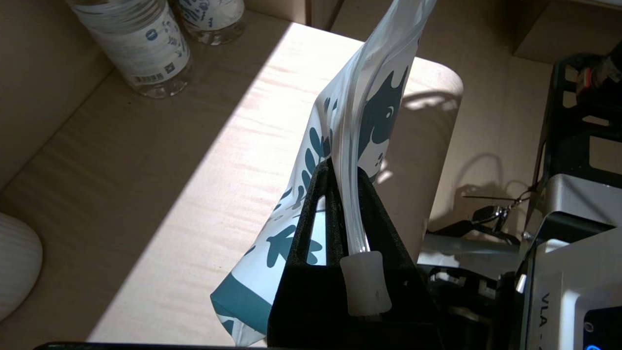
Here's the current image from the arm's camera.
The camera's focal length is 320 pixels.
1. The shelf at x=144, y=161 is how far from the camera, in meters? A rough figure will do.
0.29 meters.
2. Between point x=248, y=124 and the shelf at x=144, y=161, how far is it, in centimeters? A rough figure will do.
10 centimeters.
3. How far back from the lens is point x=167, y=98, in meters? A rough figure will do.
0.32 meters.
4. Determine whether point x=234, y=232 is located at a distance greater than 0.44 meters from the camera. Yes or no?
No.
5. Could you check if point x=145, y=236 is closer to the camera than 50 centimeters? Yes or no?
Yes.
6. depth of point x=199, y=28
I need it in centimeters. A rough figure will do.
33 centimeters.
